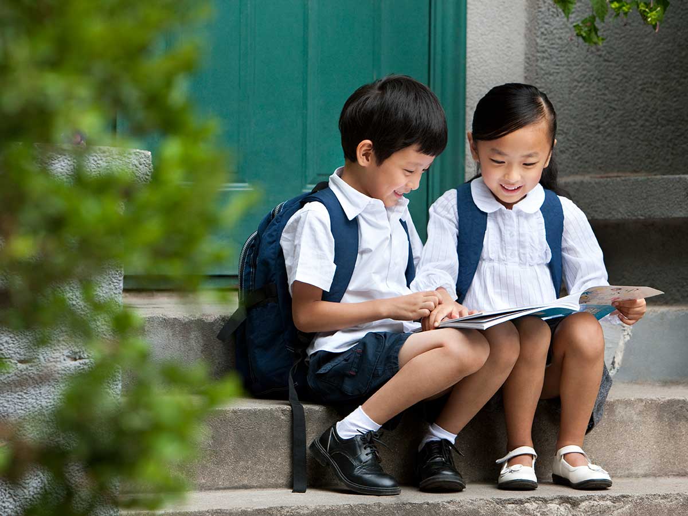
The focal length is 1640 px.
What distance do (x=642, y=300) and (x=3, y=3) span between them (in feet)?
11.3

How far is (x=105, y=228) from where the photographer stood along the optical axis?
3.62 ft

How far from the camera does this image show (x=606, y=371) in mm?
4543

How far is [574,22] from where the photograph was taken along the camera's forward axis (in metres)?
6.23

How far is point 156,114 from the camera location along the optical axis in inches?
46.4

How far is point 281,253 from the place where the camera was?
4.37 metres

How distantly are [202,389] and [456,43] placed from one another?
16.2 ft

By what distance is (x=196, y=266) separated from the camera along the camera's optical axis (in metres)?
1.22

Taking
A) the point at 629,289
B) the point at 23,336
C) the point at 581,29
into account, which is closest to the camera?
the point at 23,336

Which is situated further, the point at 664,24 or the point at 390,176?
the point at 664,24

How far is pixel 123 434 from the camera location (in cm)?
117

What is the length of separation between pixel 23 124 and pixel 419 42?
508cm

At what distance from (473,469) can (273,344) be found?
63 cm

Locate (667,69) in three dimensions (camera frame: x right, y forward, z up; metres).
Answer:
(1.25, 6.35, 0.73)

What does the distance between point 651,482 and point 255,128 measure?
2208mm

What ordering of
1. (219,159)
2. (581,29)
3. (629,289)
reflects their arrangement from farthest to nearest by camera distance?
(581,29) > (629,289) > (219,159)

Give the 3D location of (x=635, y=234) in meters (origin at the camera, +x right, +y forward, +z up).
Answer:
(1.07, 6.04, 0.09)

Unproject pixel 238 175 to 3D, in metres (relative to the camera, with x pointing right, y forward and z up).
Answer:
(-0.38, 5.91, 0.30)

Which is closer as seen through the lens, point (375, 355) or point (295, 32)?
point (375, 355)

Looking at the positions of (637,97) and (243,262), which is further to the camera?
(637,97)

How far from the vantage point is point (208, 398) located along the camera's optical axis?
120 cm

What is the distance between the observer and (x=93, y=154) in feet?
9.34

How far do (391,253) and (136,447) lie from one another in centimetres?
334
